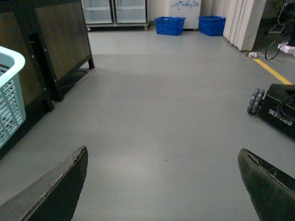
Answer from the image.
How far sideways must you move the gripper to be aligned with the basket at pixel (9, 92) in inches? Digits only. Use signs: + is right.
Answer:
-12.1
Distance from the jaw tips to the basket at pixel (9, 92) along the approach axis in inches? Digits only.
Answer:
11.2
